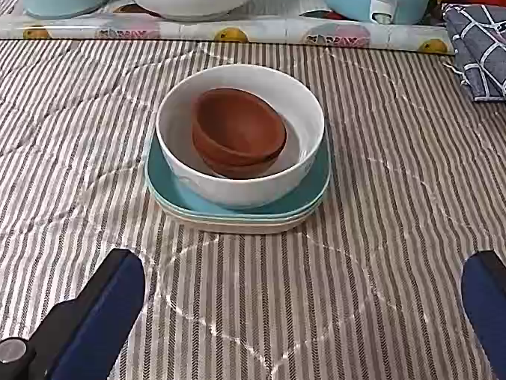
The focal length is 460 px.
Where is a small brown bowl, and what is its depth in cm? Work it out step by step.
Location: (237, 133)
Opposite edges: (191, 133), (286, 133)
Apparent span = 286 - 191 = 95 px
True span ≈ 7.2 cm
Distance from the camera = focal length · true span / apparent span = 460 · 7.2 / 95 = 34.9 cm
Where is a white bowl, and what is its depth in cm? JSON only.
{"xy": [292, 100], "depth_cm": 36.5}
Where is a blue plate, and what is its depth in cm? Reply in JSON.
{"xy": [162, 184], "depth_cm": 32.8}
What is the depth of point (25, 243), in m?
0.311
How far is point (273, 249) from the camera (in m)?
0.341
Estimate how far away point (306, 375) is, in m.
0.272
